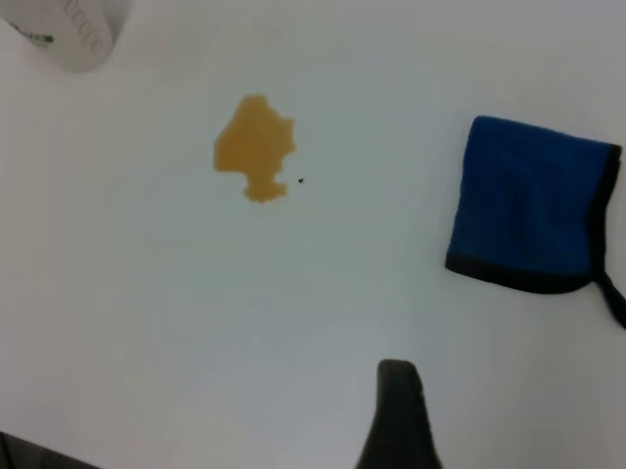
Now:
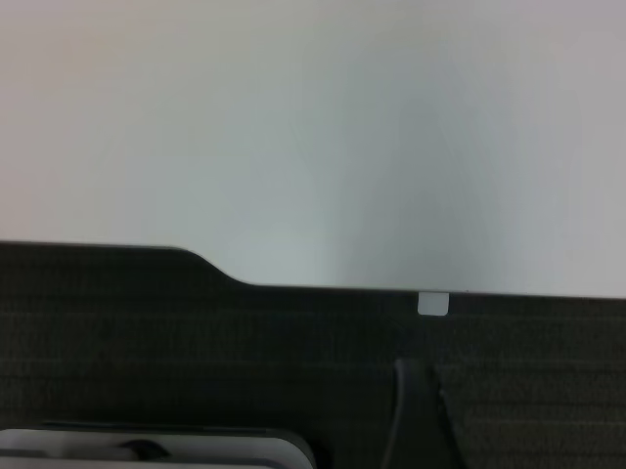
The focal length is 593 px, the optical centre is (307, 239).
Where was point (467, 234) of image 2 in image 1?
out of view
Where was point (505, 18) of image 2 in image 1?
out of view
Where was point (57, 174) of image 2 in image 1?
[186, 408]
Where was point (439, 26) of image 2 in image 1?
[623, 352]
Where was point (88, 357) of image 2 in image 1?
out of view
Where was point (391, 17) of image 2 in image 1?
[569, 328]
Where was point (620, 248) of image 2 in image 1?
out of view
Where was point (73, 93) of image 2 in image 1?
[225, 327]
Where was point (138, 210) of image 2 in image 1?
out of view
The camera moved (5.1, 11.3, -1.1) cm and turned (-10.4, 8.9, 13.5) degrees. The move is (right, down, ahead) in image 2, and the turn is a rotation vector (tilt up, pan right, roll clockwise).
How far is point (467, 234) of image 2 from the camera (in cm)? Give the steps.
In image 1: out of view, so can't triangulate
Depth by eye ≈ 41.9 cm
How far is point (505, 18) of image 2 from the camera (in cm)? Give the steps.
In image 1: out of view, so can't triangulate
Depth by eye ≈ 44.0 cm
